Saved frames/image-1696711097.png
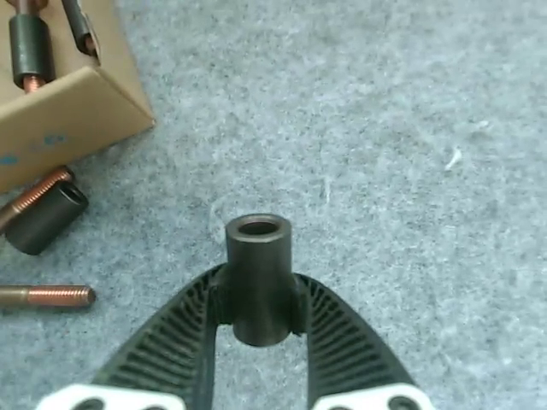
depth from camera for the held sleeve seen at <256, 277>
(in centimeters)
approx. 10.5 centimetres
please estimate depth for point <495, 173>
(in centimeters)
approx. 17.1 centimetres
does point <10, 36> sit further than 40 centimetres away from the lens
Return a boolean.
false
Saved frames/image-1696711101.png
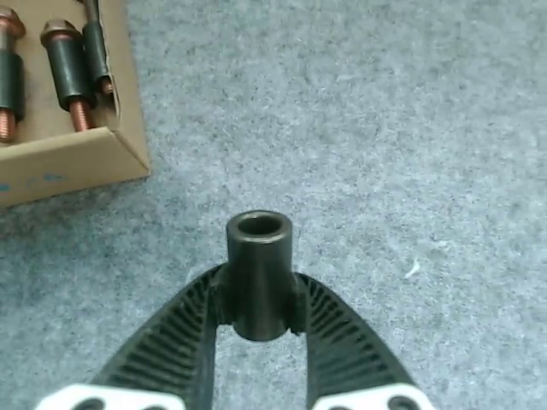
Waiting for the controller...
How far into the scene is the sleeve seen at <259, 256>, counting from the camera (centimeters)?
approx. 10.3 centimetres
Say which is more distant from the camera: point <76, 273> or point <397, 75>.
point <397, 75>
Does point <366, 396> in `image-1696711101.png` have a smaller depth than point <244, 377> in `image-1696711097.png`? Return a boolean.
true
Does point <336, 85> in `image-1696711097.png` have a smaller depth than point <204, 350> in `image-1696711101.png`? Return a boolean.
false
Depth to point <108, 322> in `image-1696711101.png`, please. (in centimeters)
approx. 18.6 centimetres
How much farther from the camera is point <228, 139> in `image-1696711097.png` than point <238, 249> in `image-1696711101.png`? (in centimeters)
8.4 centimetres
